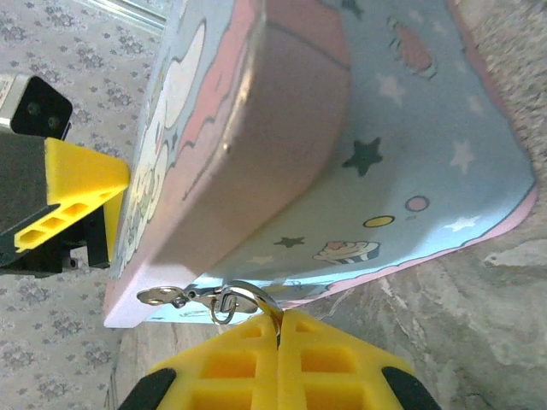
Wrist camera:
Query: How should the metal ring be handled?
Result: Grip it firmly and pull gently so that it doesn't bend or come loose.
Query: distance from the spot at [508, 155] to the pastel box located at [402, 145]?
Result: 1.2 inches.
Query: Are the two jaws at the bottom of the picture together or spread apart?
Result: Together at the tips
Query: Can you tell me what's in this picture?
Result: Yellow gripper jaws hold a metal ring on a pastel pink and blue box decorated with stars and cartoon pictures, with a marbled surface and flowery patterned material around it.
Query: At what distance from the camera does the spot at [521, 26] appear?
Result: 3.3 inches.
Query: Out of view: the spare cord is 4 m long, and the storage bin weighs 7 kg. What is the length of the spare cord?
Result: The spare cord is 4 m long.
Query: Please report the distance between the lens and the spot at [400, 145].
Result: 2.2 inches.
